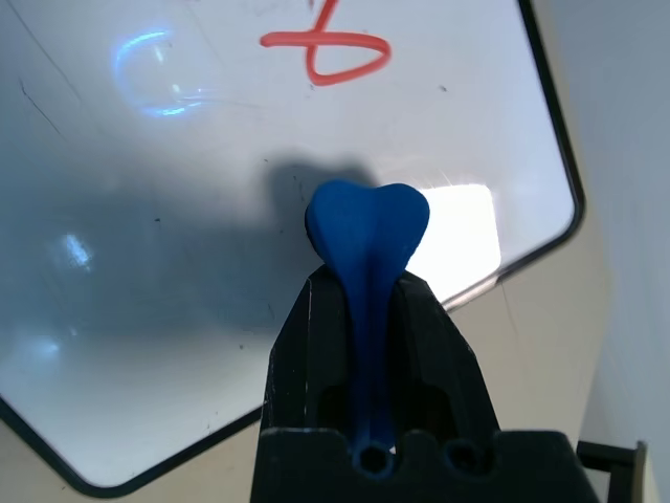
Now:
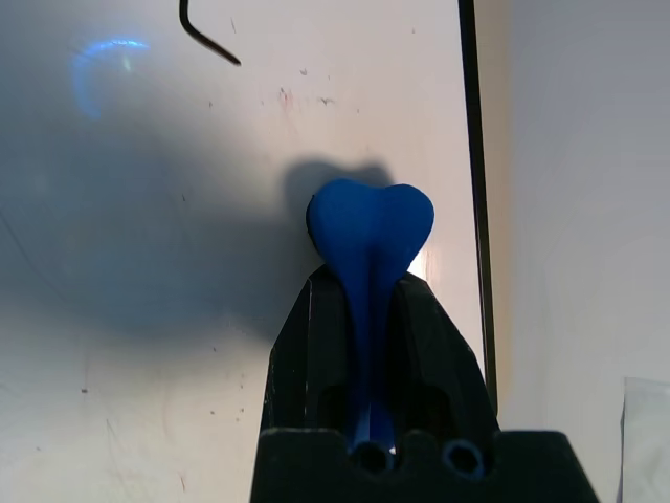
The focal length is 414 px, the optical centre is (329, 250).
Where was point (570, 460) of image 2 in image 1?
on the gripper
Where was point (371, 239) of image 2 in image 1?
moved
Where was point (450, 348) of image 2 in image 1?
on the gripper
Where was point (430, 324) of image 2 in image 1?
on the gripper
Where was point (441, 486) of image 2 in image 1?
on the gripper
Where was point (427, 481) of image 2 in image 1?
on the gripper
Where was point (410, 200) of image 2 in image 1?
on the gripper
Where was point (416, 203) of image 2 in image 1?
on the gripper
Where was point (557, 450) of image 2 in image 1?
on the gripper
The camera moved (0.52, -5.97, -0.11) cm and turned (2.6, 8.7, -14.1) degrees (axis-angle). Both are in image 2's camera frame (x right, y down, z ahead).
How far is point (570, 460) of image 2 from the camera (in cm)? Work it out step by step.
Same point in image 1: it moves with the camera, so can't triangulate
Depth by eye ≈ 6.1 cm
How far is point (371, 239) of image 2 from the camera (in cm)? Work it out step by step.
Same point in image 1: it moved, so can't triangulate
Depth by eye ≈ 11.4 cm
